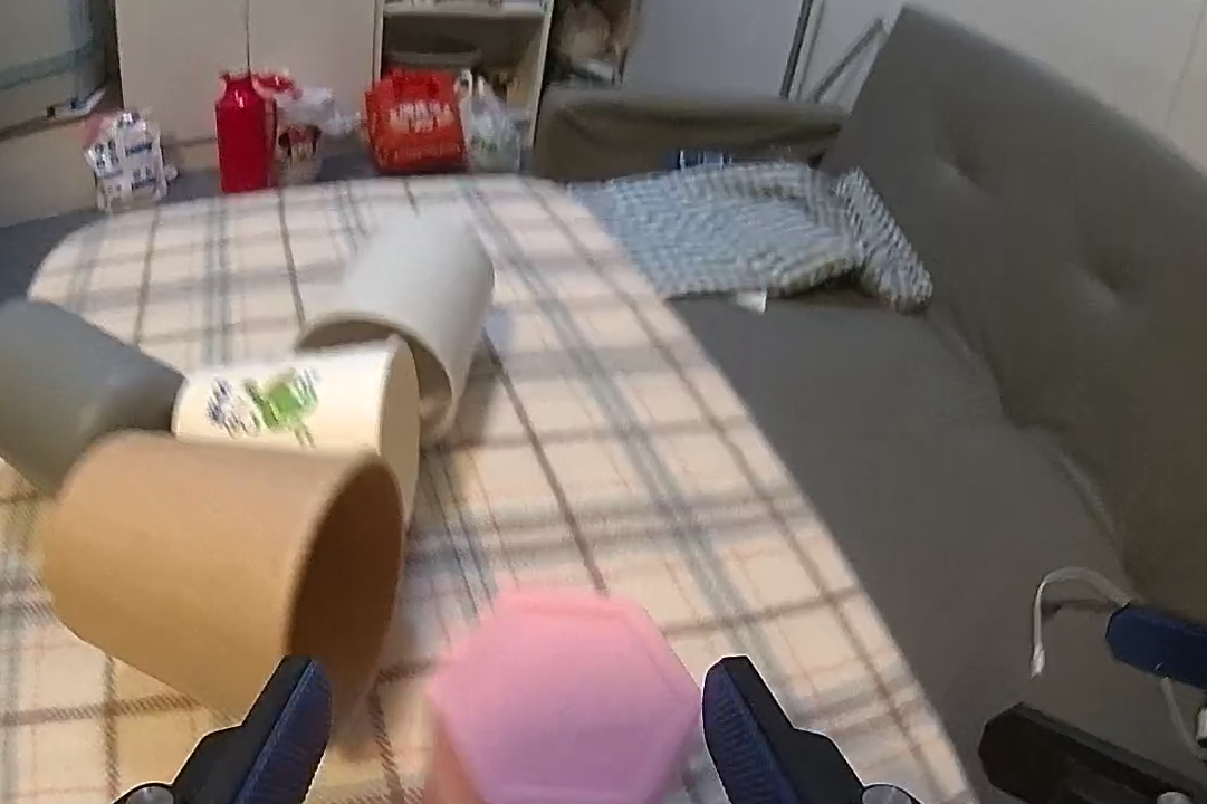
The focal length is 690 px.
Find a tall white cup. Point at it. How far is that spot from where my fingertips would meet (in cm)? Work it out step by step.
Where the fingertips would meet: pixel (513, 669), depth ≈ 13.1 cm
Tall white cup: pixel (412, 309), depth ≈ 25.5 cm
Forward = object depth − fingertip depth = 25.5 − 13.1 = 12.4 cm
Right of the fingertips ≈ -3.9 cm
Down from the fingertips ≈ -10.4 cm
Straight-line distance = √(forward² + right² + down²) = √(12.4² + (-3.9)² + (-10.4)²) = 16.6 cm
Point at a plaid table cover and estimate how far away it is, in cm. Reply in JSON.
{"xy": [606, 441], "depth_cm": 31.4}
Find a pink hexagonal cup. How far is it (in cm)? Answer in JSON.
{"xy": [555, 757], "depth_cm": 11.4}
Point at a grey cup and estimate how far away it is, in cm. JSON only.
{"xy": [56, 391], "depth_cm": 20.9}
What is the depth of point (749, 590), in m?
0.27
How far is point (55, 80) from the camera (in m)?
1.21
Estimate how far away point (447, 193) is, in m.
0.47
